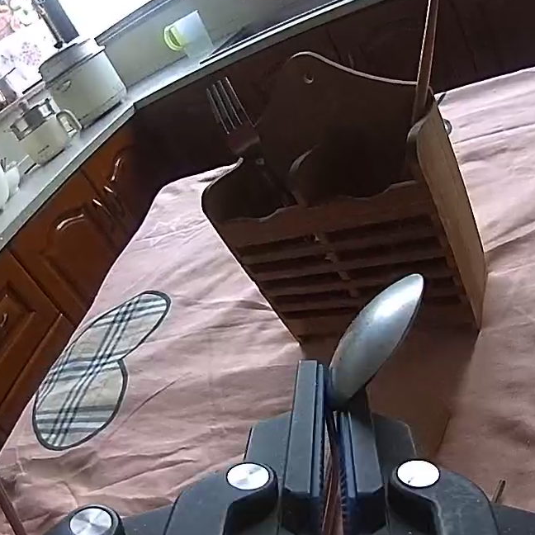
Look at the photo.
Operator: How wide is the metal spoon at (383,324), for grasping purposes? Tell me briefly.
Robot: Around 1.1 cm, I'd say.
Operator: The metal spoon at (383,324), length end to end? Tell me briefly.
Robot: close to 3.2 cm
